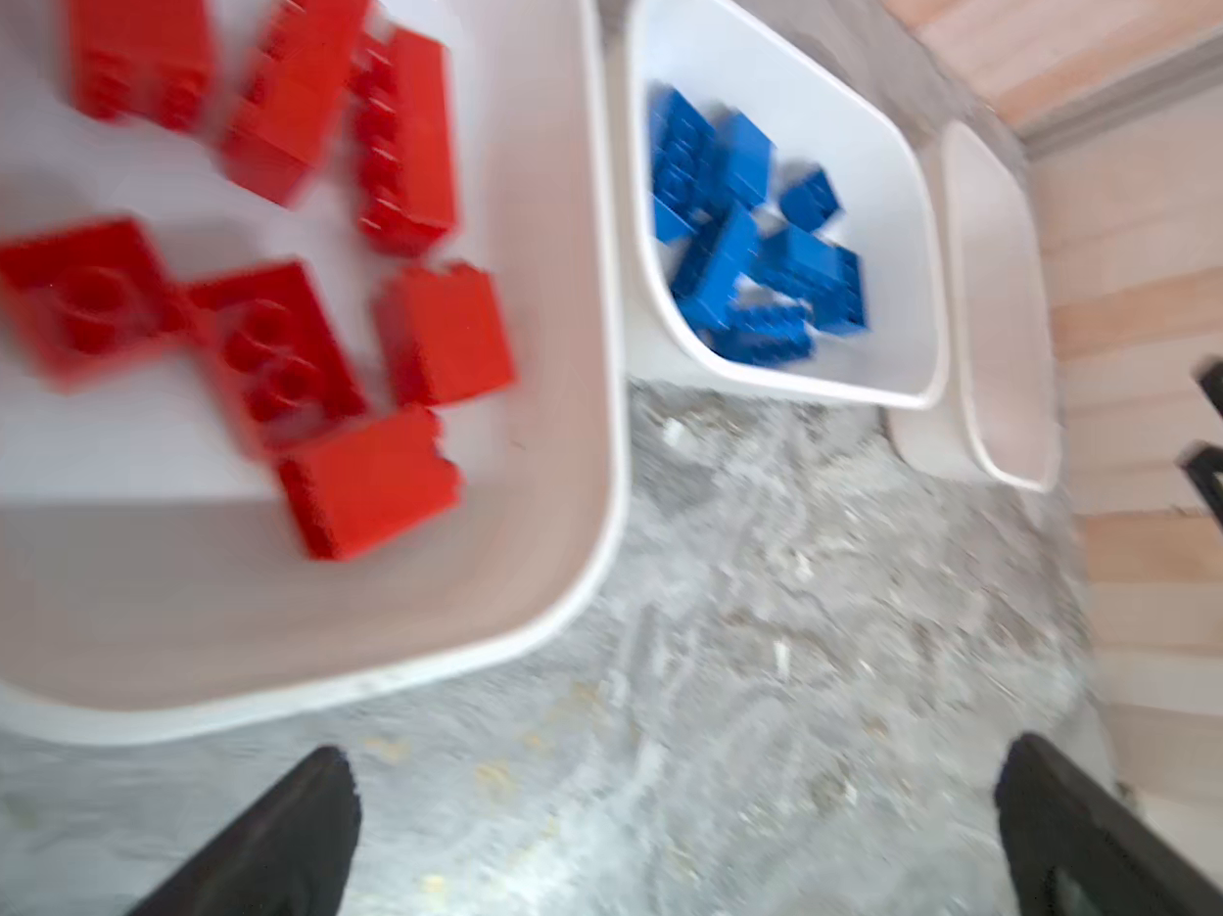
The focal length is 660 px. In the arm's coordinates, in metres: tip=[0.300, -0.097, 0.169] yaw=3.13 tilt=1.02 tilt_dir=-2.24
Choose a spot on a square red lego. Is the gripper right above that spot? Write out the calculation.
Square red lego: pixel (83, 292)
Spot straight below the gripper: (305, 691)
Offset right in the picture ≈ -0.070 m
Offset up in the picture ≈ 0.093 m
Picture right, in the arm's axes = (cos(yaw), sin(yaw)) = (cos(3.13), sin(3.13)) = (-1.000, 0.012)
Picture up, in the arm's axes = (-sin(yaw), cos(yaw)) = (-0.012, -1.000)
Move = offset right × picture right + offset up × picture up = -0.070 × (-1.000, 0.012) + 0.093 × (-0.012, -1.000) = (0.069, -0.094) m
Goal = tip + move = (0.300, -0.097) + (0.069, -0.094) = (0.369, -0.191) m
Distance to move = √(0.069² + (-0.094)²) = 0.117 m
Lined up (within 0.02 m)? 0.117 ≥ 0.02, so no
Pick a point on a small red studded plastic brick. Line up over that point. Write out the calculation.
Small red studded plastic brick: pixel (371, 479)
Spot straight below the gripper: (305, 691)
Offset right in the picture ≈ -0.001 m
Offset up in the picture ≈ 0.056 m
Picture right, in the arm's axes = (cos(yaw), sin(yaw)) = (cos(3.13), sin(3.13)) = (-1.000, 0.012)
Picture up, in the arm's axes = (-sin(yaw), cos(yaw)) = (-0.012, -1.000)
Move = offset right × picture right + offset up × picture up = -0.001 × (-1.000, 0.012) + 0.056 × (-0.012, -1.000) = (0.000, -0.056) m
Goal = tip + move = (0.300, -0.097) + (0.000, -0.056) = (0.300, -0.153) m
Distance to move = √(0.000² + (-0.056)²) = 0.056 m
Lined up before the move (within 0.02 m)? 0.056 ≥ 0.02, so no
